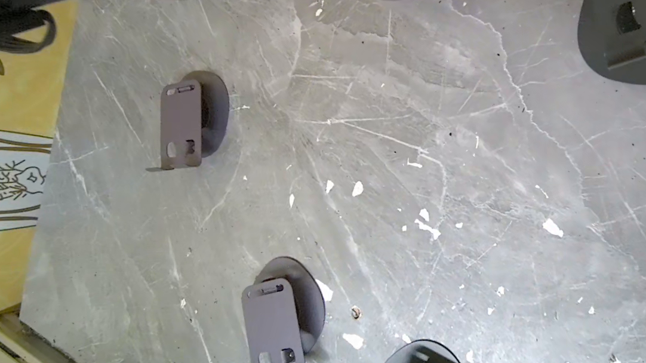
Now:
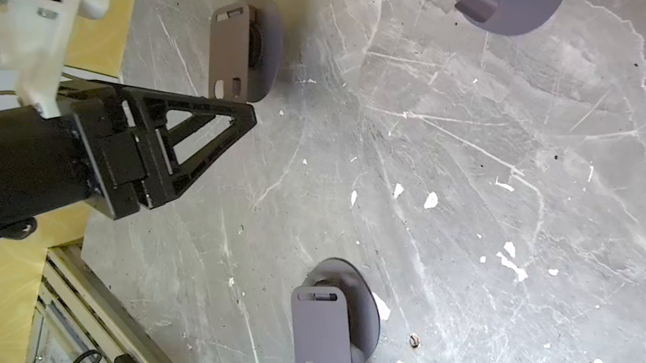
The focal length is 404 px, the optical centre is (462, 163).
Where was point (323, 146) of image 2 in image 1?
[261, 161]
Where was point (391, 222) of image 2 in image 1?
[326, 215]
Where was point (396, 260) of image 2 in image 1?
[333, 246]
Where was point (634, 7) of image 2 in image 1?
[491, 12]
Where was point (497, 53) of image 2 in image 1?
[397, 60]
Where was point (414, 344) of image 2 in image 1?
[356, 316]
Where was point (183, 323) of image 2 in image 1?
[136, 356]
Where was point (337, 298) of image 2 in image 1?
[283, 288]
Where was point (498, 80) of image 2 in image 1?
[400, 82]
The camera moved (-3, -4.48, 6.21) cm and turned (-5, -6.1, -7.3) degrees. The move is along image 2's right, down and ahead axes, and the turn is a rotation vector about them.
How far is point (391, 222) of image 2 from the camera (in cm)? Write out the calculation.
Same point in image 1: (326, 215)
Lens distortion: small
Corrected for the turn = (326, 215) rotated by (5, 6.1, 7.3) degrees = (370, 164)
Disparity in y = 164 - 222 = -58 px
Pixels from centre = 164 - 163 = 1 px
Depth = (focal length * move down - pixels from centre * move ahead) / disparity = (404 * (-4.48) - 1 * 6.21) / (-58) = (-1809.92 - 6.21) / (-58) = -1816.13 / (-58) = 31.3 cm
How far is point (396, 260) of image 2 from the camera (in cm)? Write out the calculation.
Same point in image 1: (333, 246)
Lens distortion: small
Corrected for the turn = (333, 246) rotated by (5, 6.1, 7.3) degrees = (373, 194)
Disparity in y = 194 - 260 = -66 px
Pixels from centre = 194 - 163 = 31 px
Depth = (focal length * move down - pixels from centre * move ahead) / disparity = (404 * (-4.48) - 31 * 6.21) / (-66) = (-1809.92 - 192.51) / (-66) = -2002.43 / (-66) = 30.3 cm
